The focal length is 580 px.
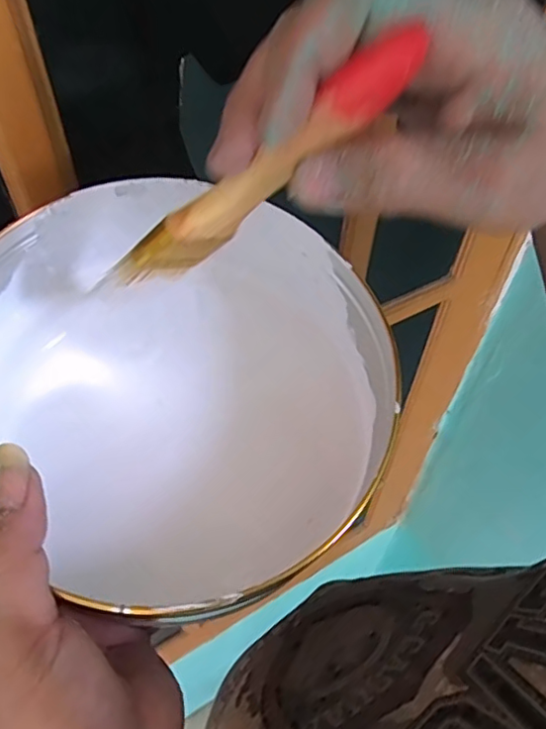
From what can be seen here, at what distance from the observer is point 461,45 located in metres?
0.15

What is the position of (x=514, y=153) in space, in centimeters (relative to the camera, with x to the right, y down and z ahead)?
(6.8, -5.9, 16.3)

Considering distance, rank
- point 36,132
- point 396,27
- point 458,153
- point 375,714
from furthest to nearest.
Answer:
1. point 36,132
2. point 375,714
3. point 458,153
4. point 396,27

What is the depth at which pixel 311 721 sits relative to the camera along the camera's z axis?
0.774ft

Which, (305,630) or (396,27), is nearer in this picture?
(396,27)

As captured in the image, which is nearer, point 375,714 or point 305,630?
point 375,714

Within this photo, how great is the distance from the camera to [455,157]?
167 mm

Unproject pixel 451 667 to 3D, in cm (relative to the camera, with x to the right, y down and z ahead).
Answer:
(6.6, 11.2, 21.6)

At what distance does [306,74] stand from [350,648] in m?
0.24

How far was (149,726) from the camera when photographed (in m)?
0.20

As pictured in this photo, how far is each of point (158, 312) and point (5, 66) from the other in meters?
0.13

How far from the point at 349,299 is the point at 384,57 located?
14.3 centimetres

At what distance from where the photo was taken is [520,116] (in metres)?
0.16

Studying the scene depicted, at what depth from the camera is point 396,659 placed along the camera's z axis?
0.24 meters

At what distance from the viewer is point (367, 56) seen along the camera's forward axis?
0.493 feet

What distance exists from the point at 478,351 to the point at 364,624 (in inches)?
20.63

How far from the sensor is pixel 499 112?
162mm

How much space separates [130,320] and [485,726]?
234 mm

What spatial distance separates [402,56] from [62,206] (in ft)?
0.57

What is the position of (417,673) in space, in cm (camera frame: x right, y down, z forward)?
(5.6, 11.9, 22.5)

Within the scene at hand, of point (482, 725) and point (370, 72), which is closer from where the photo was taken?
point (370, 72)

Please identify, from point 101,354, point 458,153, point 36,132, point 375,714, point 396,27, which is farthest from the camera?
point 101,354

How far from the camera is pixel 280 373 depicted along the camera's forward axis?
0.30m
